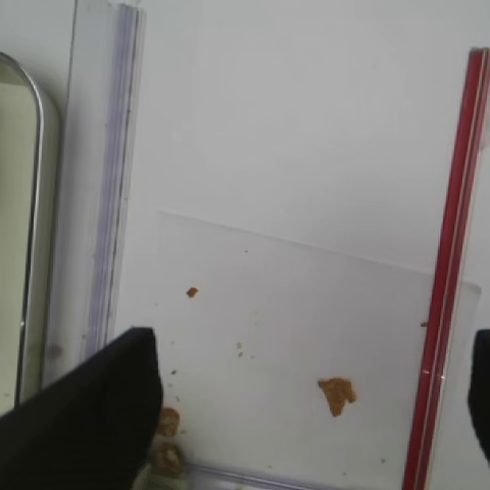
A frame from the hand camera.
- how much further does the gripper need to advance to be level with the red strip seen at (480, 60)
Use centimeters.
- Roughly 13.4 cm ahead of the tips.
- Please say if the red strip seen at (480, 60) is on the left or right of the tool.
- From what I can see, right.
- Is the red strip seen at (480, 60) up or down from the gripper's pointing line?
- Shift up.
